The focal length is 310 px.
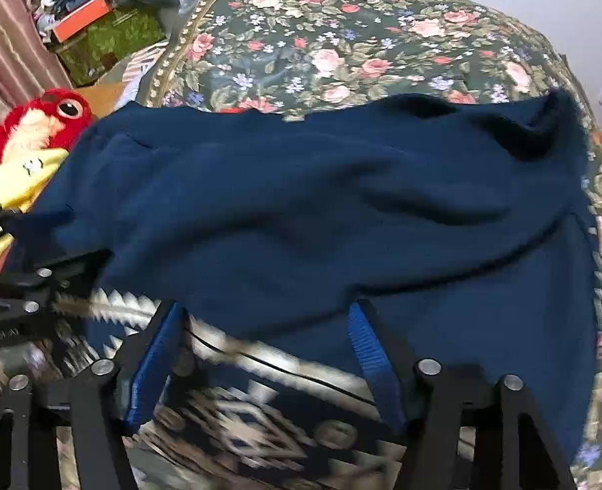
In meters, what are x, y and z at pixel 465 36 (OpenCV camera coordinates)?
(0.243, -0.281, 0.310)

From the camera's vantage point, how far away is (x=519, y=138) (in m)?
0.127

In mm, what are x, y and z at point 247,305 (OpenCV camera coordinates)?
(-18, 21, 106)

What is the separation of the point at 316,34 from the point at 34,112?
0.565 meters

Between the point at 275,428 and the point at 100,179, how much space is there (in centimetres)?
16.5

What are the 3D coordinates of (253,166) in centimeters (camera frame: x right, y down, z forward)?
(-1.8, -3.1, 11.8)

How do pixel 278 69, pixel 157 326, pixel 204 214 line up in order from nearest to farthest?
1. pixel 157 326
2. pixel 204 214
3. pixel 278 69

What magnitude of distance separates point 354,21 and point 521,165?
39.6 centimetres

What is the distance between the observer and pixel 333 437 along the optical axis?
9.3 centimetres

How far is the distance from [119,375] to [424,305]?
10.7 centimetres

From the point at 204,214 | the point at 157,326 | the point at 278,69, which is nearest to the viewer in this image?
the point at 157,326

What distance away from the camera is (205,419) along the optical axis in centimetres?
10.0

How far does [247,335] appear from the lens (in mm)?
101

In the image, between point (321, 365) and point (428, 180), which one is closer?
point (321, 365)

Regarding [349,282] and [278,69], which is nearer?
[349,282]

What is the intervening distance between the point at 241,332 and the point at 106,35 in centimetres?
157.5

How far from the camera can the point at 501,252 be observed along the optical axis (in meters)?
0.115

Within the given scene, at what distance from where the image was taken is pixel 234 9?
0.384 m

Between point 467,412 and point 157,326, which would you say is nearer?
point 467,412

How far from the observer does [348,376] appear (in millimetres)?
94

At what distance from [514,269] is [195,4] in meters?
0.586

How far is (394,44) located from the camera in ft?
1.140

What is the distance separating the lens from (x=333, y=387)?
0.092 m
